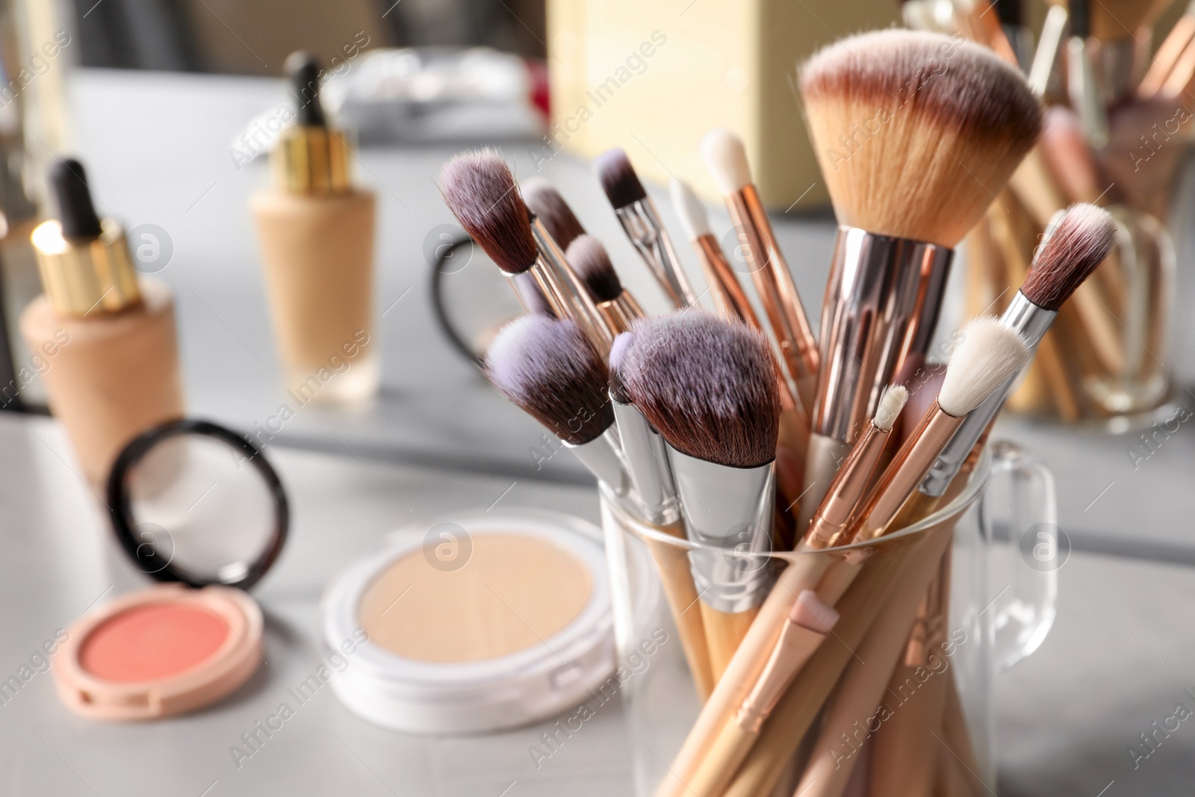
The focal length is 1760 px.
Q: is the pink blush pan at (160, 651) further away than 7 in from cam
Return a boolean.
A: True
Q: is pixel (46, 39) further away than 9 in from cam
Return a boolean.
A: True
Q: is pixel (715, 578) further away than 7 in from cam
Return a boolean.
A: True
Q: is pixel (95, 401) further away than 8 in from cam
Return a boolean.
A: True
